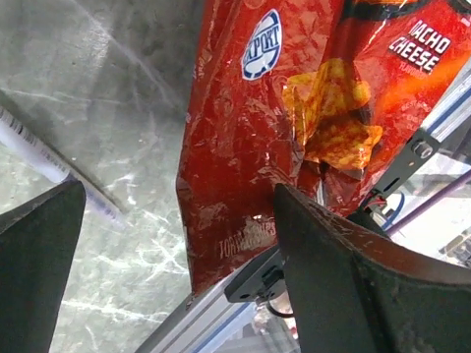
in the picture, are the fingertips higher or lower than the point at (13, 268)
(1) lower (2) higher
(2)
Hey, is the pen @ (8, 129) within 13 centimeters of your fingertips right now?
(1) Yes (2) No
(1)
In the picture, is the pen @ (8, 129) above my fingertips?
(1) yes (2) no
(1)
